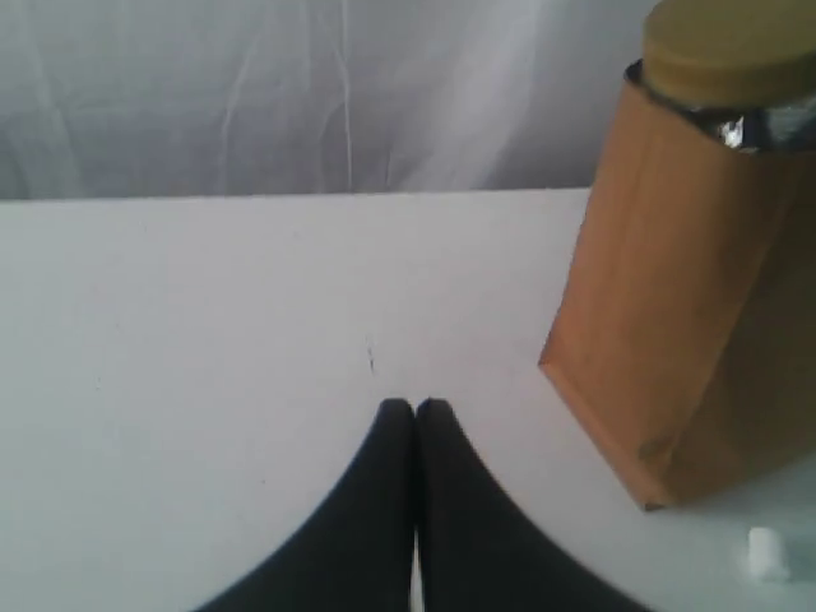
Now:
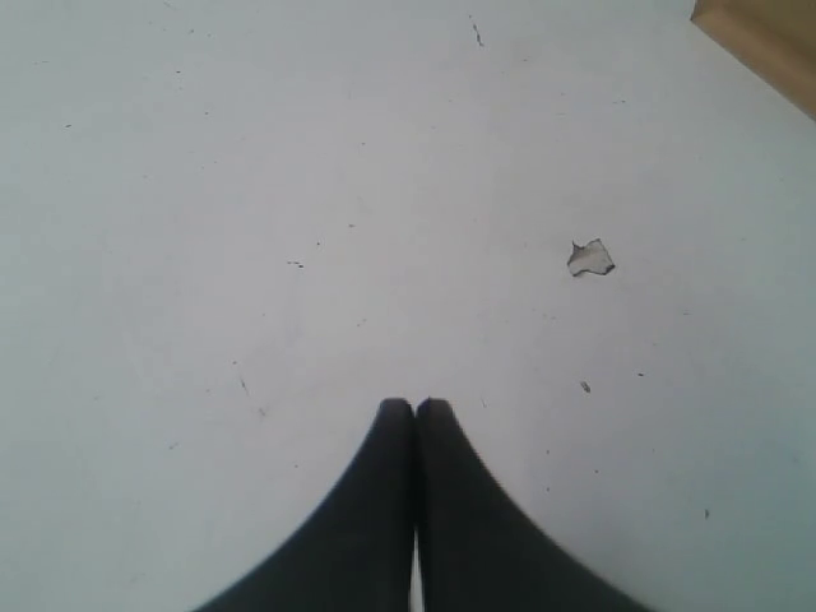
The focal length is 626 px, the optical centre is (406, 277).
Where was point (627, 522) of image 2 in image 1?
out of view
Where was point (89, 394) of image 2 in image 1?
out of view
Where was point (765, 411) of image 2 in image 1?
out of view
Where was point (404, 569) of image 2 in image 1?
on the gripper
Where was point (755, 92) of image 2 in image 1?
[576, 447]
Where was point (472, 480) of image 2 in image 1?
on the gripper
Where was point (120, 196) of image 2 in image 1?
[28, 533]
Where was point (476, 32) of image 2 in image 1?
[365, 357]
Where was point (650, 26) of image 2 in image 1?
[502, 366]
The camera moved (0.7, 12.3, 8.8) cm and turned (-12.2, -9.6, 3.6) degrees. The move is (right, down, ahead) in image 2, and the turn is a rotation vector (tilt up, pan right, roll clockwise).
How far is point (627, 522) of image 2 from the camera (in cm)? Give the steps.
Same point in image 1: out of view, so can't triangulate
Depth: about 21.6 cm
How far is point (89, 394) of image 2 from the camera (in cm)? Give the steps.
Same point in image 1: out of view, so can't triangulate
Depth: about 26.6 cm
